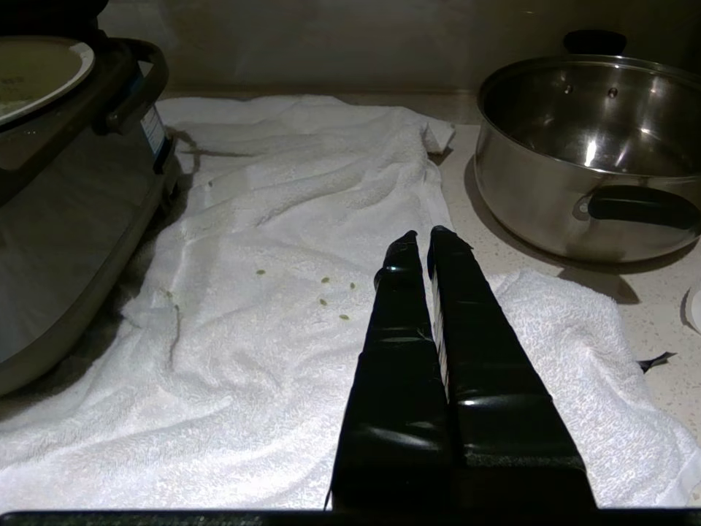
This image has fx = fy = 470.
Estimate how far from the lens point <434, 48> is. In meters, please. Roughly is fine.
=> Approximately 0.61 m.
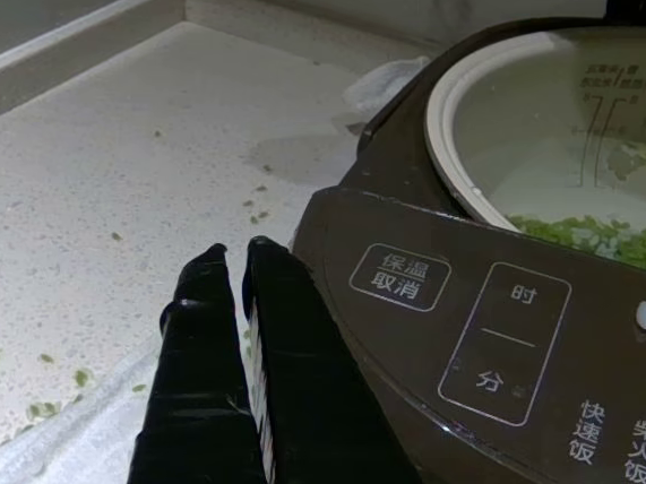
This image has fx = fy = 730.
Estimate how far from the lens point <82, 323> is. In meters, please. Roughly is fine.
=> Approximately 0.42 m.
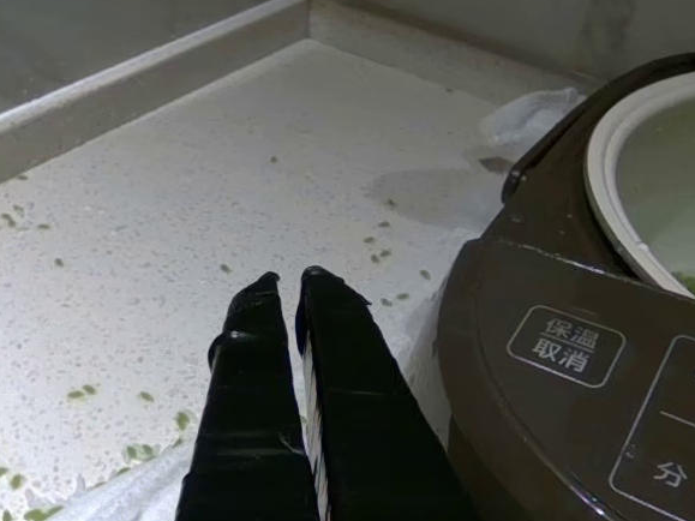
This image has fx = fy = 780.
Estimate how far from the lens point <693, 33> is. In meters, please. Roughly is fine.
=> Approximately 0.63 m.
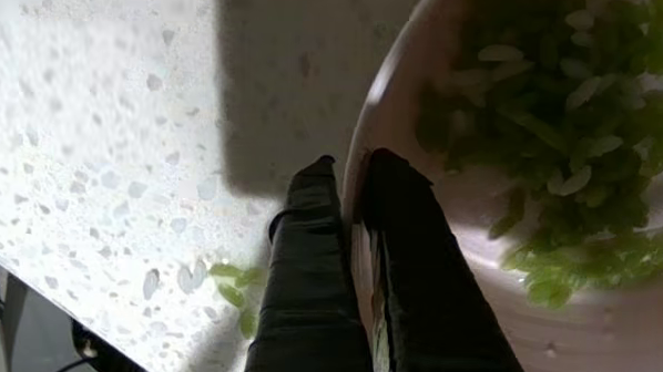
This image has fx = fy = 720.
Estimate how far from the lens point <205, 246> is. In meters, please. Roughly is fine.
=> Approximately 0.18 m.
